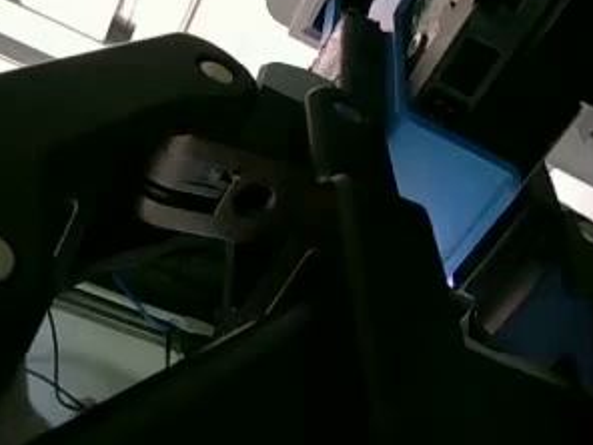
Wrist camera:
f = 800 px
Query: What's the depth to the point at (349,191)? Use centimetres. No need to be exact.
Result: 9 centimeters
Query: What's the depth to the point at (181,169)? Use centimetres. No need to be exact.
Result: 11 centimeters
Query: What's the depth to the point at (3,145)? Use centimetres. No need to be exact.
Result: 8 centimeters
Query: What's the depth to the point at (557,289)? Use centimetres. No need to be exact.
Result: 11 centimeters
